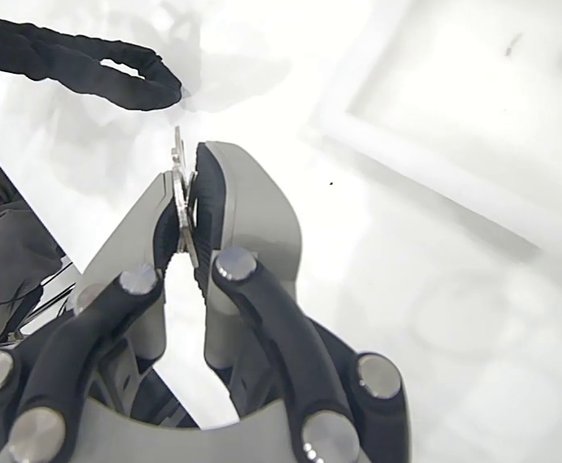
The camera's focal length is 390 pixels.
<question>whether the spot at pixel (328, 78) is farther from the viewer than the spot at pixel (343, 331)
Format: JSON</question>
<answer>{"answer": false}</answer>
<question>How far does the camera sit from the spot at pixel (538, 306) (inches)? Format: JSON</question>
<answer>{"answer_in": 12}</answer>
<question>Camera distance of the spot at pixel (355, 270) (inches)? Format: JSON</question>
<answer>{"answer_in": 14}</answer>
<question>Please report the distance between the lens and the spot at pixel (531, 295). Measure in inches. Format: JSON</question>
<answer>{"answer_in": 12}</answer>
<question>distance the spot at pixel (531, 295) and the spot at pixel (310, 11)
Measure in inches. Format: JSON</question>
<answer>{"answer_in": 11}</answer>
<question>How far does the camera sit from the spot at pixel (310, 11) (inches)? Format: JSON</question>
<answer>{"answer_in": 12}</answer>
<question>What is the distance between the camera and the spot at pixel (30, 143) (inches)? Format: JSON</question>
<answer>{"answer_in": 18}</answer>
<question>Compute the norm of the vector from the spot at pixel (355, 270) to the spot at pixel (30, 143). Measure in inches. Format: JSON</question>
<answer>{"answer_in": 18}</answer>
